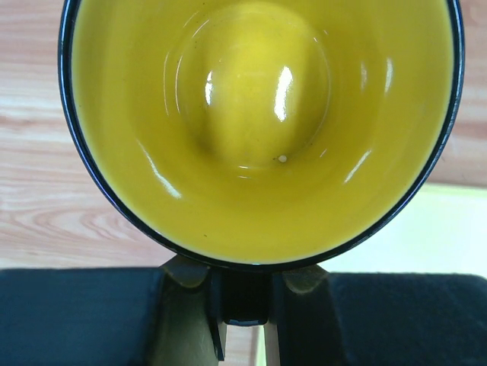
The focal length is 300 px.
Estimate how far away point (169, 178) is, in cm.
9.7
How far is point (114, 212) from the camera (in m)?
0.253
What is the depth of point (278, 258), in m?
0.082
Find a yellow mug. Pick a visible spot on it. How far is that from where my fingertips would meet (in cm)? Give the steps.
Where the fingertips would meet: at (246, 222), depth ≈ 14.9 cm
Yellow mug: at (259, 133), depth ≈ 14.1 cm
Ahead = object depth − fingertip depth = 14.1 − 14.9 = -0.8 cm
Right of the fingertips ≈ 0.6 cm
Down from the fingertips ≈ -4.3 cm
Total distance = √(ahead² + right² + down²) = √((-0.8)² + 0.6² + (-4.3)²) = 4.4 cm
